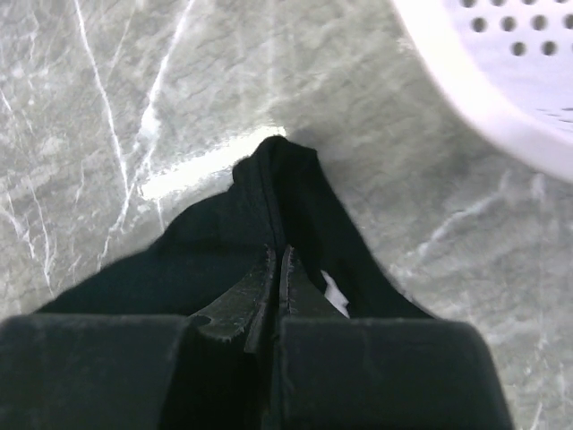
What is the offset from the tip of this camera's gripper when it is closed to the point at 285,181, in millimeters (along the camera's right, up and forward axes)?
(0, 36, 48)

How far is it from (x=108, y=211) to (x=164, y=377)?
23.5cm

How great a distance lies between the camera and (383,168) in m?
0.19

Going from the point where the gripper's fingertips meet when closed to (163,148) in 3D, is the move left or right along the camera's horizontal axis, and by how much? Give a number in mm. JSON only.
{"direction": "left", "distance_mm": 74}

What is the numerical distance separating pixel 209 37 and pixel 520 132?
0.16 metres

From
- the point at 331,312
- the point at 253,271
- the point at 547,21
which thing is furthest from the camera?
the point at 547,21

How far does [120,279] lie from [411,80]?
0.739 feet

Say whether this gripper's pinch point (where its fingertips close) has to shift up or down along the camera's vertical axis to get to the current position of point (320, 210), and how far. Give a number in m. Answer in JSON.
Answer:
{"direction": "up", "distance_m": 0.020}

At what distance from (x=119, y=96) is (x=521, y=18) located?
0.706 feet

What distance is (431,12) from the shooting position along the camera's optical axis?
0.09 metres

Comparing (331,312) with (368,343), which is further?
(331,312)

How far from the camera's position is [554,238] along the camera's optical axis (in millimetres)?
180

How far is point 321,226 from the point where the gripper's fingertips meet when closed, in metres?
0.06

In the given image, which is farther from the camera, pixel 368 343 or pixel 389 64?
pixel 389 64

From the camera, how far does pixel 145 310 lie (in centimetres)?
24.5

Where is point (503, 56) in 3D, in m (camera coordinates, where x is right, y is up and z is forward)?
(0.096, 0.071, 0.159)

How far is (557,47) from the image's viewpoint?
0.15 meters

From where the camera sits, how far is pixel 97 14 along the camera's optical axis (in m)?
0.20

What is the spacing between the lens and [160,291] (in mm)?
239

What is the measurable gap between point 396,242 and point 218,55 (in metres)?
0.14

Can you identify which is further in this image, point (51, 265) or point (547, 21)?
point (51, 265)

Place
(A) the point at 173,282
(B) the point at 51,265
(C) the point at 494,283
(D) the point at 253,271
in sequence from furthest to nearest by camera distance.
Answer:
(B) the point at 51,265
(A) the point at 173,282
(C) the point at 494,283
(D) the point at 253,271

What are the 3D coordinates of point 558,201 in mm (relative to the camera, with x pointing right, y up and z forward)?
(133, 6, 175)

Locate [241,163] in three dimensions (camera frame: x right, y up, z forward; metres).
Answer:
(-0.031, 0.029, 0.206)

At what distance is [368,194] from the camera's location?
0.640 feet

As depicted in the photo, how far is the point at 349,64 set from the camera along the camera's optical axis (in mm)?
179

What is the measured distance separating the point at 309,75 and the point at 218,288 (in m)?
0.14
